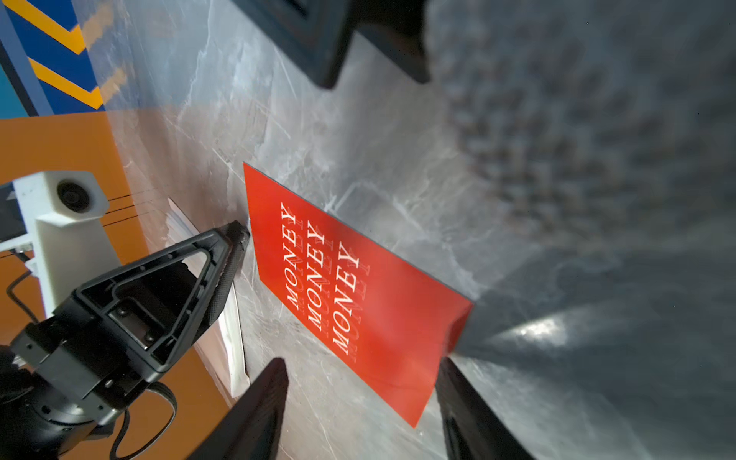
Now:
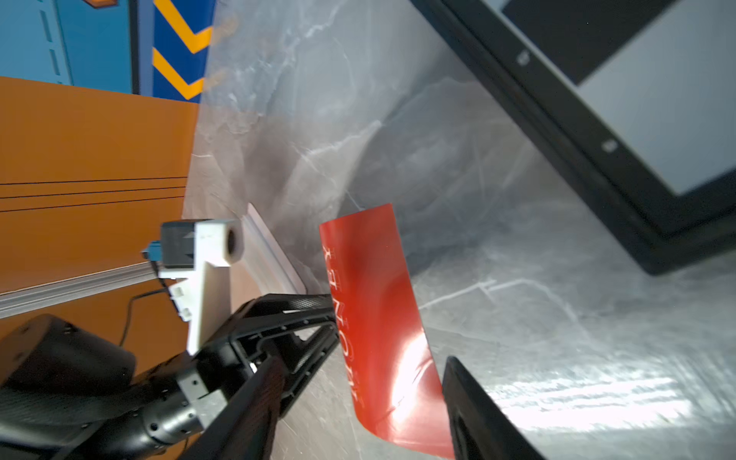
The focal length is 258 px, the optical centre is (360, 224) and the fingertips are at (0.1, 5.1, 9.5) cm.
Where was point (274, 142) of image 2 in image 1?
[156, 122]
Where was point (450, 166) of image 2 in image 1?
[262, 74]
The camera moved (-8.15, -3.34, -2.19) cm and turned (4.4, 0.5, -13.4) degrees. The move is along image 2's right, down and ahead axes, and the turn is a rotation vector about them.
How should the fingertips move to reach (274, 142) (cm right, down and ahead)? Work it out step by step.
Same point in image 1: (156, 122)
Lens distortion: small
Without the rotation = (156, 122) rotated by (-4.4, -0.5, 13.4) degrees = (185, 101)
Parallax in x = 185 − 274 = -89 px
Pixels from centre = 185 − 360 = -175 px
Depth = (focal length × move right − pixels from centre × move ahead) / parallax = (258 × (-8.15) − (-175) × (-2.19)) / (-89) = (-2102.7 − 383.25) / (-89) = -2485.95 / (-89) = 27.9 cm
Right of the camera ≈ -9.3 cm
Down from the camera ≈ -8.3 cm
From the fingertips = (right, down, depth) − fingertips = (-9.3, -8.3, 27.9) − (0.1, 5.1, 9.5) = (-9.4, -13.4, 18.4) cm
Between the fingers? no
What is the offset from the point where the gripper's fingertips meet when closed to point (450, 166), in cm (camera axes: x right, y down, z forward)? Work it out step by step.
Same point in image 1: (262, 74)
Lens distortion: small
Without the rotation = (262, 74) rotated by (-4.4, -0.5, 13.4) degrees = (297, 81)
Parallax in x = 297 − 450 = -153 px
Pixels from centre = 297 − 360 = -63 px
Depth = (focal length × move right − pixels from centre × move ahead) / parallax = (258 × (-8.15) − (-63) × (-2.19)) / (-153) = (-2102.7 − 137.97) / (-153) = -2240.67 / (-153) = 14.6 cm
Right of the camera ≈ 5.1 cm
Down from the camera ≈ -3.1 cm
From the fingertips = (right, down, depth) − fingertips = (5.1, -3.1, 14.6) − (0.1, 5.1, 9.5) = (5.0, -8.2, 5.1) cm
Between the fingers? no
